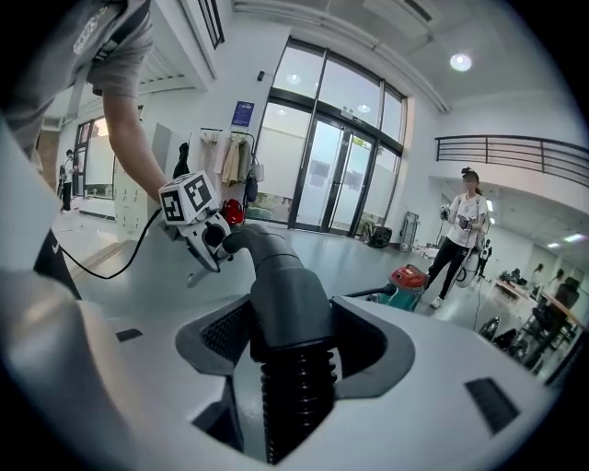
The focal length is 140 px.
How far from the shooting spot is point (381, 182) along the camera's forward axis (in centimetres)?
309.0

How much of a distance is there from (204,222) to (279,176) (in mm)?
2590

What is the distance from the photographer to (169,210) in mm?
196

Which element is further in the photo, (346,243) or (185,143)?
(346,243)

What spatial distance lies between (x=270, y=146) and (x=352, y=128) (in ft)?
6.262

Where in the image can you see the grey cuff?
(287, 304)

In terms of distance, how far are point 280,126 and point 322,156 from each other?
3.440 feet

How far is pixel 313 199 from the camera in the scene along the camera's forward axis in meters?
2.916

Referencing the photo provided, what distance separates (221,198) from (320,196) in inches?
77.74

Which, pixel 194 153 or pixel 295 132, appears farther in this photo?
pixel 295 132

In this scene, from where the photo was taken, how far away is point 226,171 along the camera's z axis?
167.8 cm

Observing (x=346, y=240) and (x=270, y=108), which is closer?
(x=270, y=108)

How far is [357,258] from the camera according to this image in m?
2.181

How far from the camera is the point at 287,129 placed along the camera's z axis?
93.57 inches

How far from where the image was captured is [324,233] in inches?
126.71

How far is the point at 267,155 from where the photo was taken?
2.465 meters

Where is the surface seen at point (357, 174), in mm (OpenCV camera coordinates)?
(1531, -1297, 2924)

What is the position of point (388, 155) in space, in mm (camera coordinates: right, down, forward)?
(2531, -1933, 2927)
